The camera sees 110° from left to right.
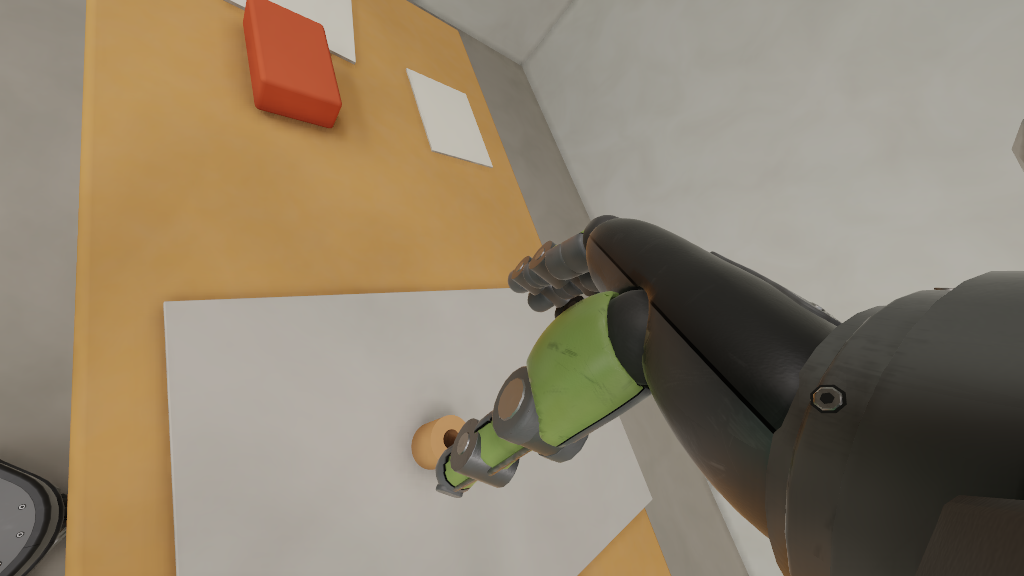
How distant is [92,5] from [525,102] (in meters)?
3.055

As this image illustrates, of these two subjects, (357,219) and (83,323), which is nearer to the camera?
(83,323)

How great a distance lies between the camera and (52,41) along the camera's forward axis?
3.725ft

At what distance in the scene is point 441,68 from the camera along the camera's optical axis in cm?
110.0

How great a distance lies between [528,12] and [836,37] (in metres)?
2.209

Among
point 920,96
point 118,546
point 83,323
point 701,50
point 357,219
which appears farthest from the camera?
point 701,50

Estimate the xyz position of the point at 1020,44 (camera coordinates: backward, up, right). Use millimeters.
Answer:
(-1523, 1026, 2142)

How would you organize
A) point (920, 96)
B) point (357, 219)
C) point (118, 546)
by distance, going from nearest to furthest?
1. point (118, 546)
2. point (357, 219)
3. point (920, 96)

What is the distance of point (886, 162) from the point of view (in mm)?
1808

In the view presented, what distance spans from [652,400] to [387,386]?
7.490 ft

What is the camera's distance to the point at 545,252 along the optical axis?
0.546 feet

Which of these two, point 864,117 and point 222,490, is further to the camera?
point 864,117

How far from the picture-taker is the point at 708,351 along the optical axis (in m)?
0.065

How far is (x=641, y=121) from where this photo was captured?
2702 millimetres

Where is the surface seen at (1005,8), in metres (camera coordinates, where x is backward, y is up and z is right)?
(-1.547, 1.196, 2.112)

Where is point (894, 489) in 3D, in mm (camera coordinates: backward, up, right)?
(-37, -21, 39)

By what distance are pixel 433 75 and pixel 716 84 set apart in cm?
213.4

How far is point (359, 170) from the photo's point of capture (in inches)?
28.59

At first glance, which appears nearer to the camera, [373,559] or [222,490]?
[222,490]

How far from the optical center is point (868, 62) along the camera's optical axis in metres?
1.845

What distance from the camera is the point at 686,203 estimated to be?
8.163 ft

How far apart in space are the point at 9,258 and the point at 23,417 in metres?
0.398

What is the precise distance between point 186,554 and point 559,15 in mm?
3967
